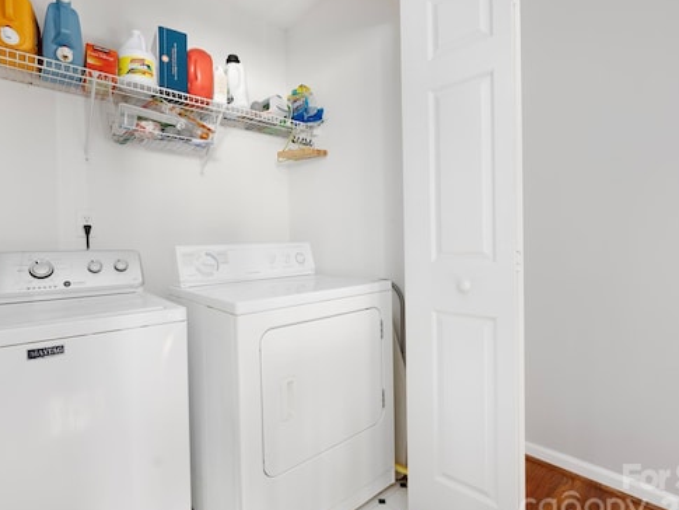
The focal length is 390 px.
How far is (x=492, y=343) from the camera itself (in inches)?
55.0

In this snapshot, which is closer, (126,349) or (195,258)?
(126,349)

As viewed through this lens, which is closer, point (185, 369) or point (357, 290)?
point (185, 369)

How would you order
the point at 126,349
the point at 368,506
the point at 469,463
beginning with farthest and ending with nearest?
the point at 368,506
the point at 469,463
the point at 126,349

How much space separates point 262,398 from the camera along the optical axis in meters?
1.37

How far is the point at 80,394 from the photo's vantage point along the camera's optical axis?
1072 mm

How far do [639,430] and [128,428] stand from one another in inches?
81.3

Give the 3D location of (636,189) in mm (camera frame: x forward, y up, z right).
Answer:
(1718, 281, 1264)

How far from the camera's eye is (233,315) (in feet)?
4.25

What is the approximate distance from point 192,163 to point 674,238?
228 centimetres

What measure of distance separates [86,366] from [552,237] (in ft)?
6.68

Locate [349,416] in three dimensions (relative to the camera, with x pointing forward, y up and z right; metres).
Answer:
(1.66, -0.69, 0.04)

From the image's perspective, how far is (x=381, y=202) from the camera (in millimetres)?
2070

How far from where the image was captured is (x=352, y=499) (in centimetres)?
168

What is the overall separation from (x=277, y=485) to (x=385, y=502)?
64 centimetres

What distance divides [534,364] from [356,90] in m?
1.75

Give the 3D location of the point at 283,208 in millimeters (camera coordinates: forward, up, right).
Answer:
(2564, 317, -383)

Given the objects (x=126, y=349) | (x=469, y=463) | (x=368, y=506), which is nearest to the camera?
(x=126, y=349)

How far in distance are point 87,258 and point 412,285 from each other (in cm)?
133

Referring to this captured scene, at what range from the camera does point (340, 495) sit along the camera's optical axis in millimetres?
1633

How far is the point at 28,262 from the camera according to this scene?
139cm

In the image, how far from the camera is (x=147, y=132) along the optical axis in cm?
170

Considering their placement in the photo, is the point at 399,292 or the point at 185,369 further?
the point at 399,292
